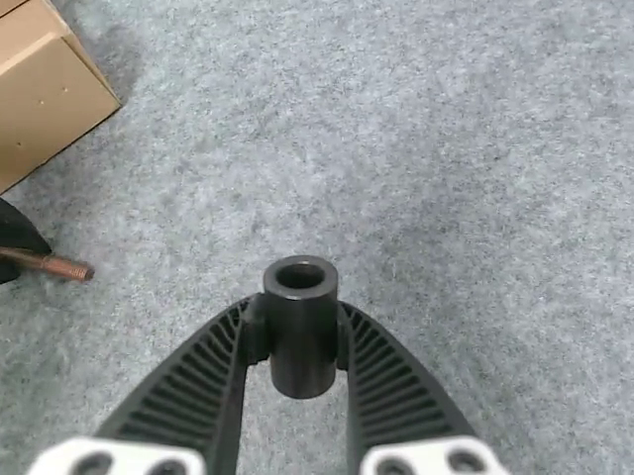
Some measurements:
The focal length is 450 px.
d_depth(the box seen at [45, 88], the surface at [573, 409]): 7.6 centimetres
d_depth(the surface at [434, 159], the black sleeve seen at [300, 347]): 14.7 centimetres
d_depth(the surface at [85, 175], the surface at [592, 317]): 8.8 centimetres
